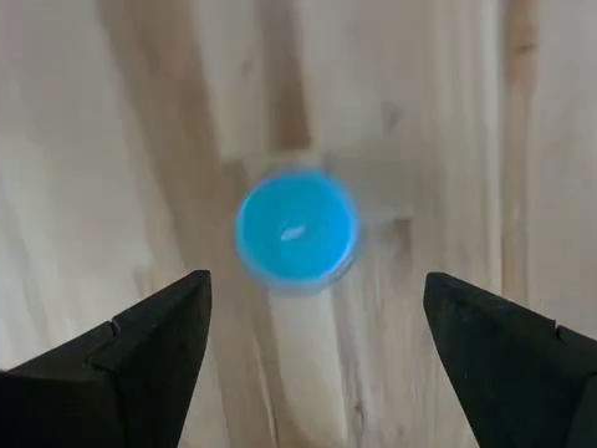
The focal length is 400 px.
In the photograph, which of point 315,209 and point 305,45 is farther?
point 305,45

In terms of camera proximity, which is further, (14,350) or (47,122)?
(14,350)

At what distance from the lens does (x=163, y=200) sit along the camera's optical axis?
0.204 m

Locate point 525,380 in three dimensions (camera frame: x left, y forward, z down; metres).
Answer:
(-0.039, 0.071, 0.027)

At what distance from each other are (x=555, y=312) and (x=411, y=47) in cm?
16.5

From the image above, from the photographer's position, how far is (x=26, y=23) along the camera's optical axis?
0.593ft

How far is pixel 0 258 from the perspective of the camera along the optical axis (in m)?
0.208

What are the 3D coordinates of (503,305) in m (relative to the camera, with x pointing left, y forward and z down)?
(-0.043, 0.085, 0.017)

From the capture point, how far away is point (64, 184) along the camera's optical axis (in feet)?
0.656

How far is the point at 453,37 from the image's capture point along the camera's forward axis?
0.625 feet

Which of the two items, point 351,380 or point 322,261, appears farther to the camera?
point 351,380

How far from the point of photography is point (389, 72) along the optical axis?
0.634 feet

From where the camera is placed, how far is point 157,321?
7.3 centimetres

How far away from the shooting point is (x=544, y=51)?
193 millimetres

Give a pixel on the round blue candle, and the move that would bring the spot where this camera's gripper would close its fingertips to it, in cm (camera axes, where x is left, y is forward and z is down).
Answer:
[296, 233], offset (0.7, 6.0, -1.6)

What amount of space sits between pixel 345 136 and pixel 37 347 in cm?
20.7

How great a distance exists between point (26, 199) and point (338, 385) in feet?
0.650

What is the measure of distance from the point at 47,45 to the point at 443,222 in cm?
21.2
